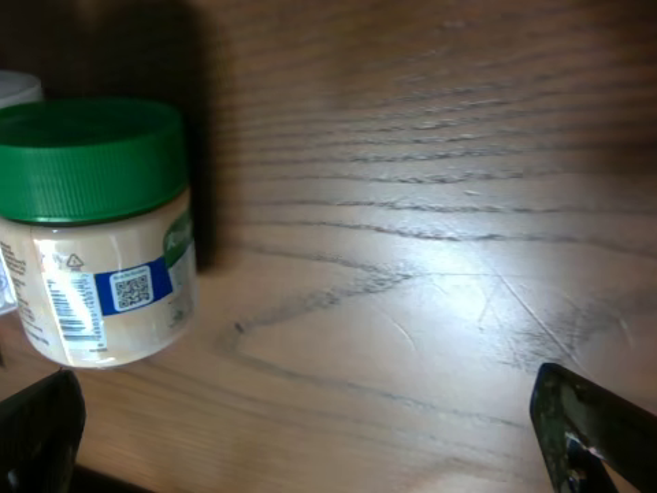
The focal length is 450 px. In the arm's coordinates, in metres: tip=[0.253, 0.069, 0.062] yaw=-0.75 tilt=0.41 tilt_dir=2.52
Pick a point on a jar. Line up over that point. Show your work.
Jar: pixel (77, 159)
Spot straight below the gripper: (387, 251)
Error right in the picture ≈ -0.077 m
Error up in the picture ≈ 0.039 m
Picture right, in the arm's axes = (cos(yaw), sin(yaw)) = (cos(-0.75), sin(-0.75)) = (0.732, -0.682)
Picture up, in the arm's axes = (-sin(yaw), cos(yaw)) = (0.682, 0.732)
Move = error right · picture right + error up · picture up = -0.077 · (0.732, -0.682) + 0.039 · (0.682, 0.732) = (-0.030, 0.081) m
Target = tip + move = (0.253, 0.069) + (-0.030, 0.081) = (0.223, 0.150) m
Distance to move = √((-0.030)² + 0.081²) = 0.086 m
Lined up before the move (within 0.02 m)? 0.086 ≥ 0.02, so no
